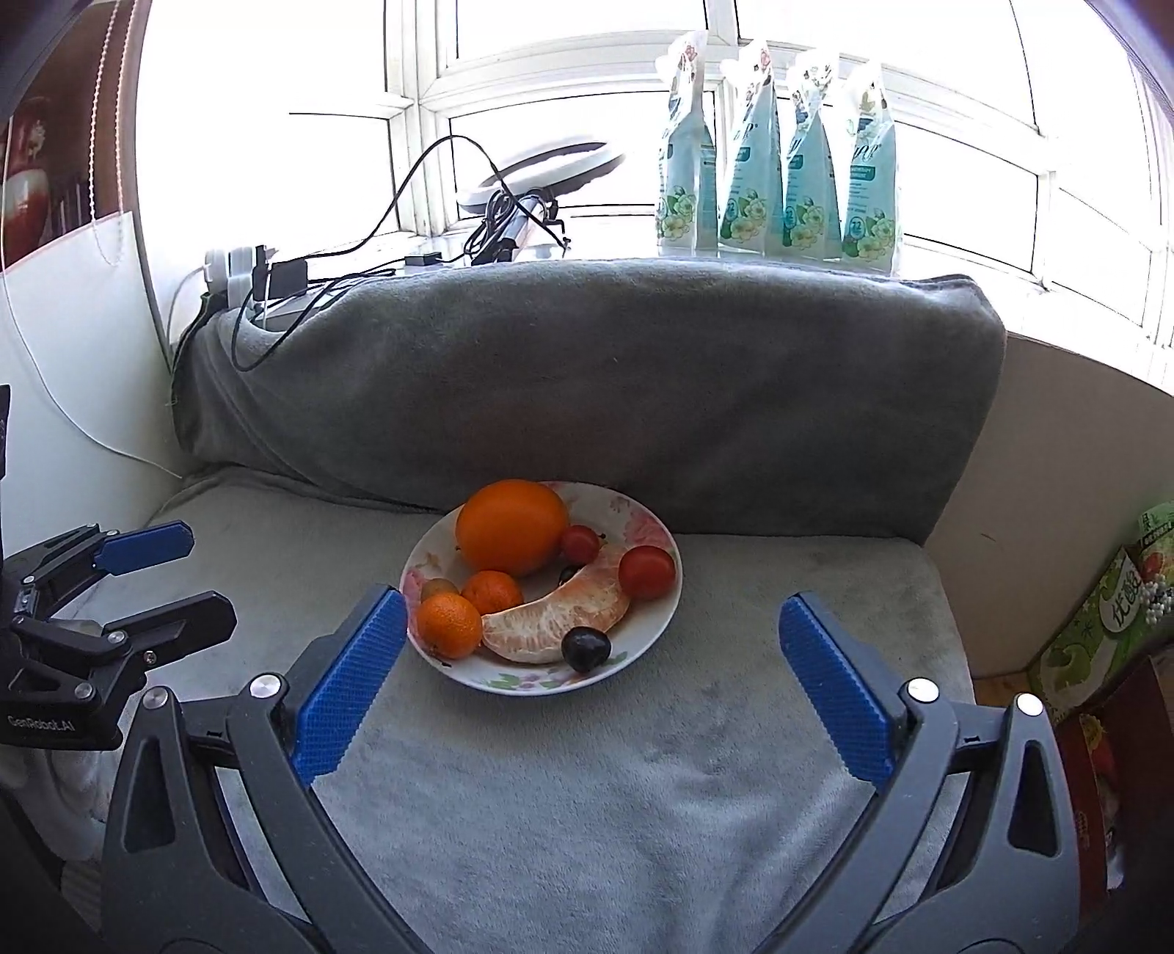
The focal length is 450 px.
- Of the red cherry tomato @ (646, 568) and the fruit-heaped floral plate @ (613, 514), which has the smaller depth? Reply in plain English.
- Looks like the red cherry tomato.
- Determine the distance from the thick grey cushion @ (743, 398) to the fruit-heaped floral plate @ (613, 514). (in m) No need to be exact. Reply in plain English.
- Approximately 0.12 m.
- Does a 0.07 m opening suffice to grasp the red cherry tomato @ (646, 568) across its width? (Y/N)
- Y
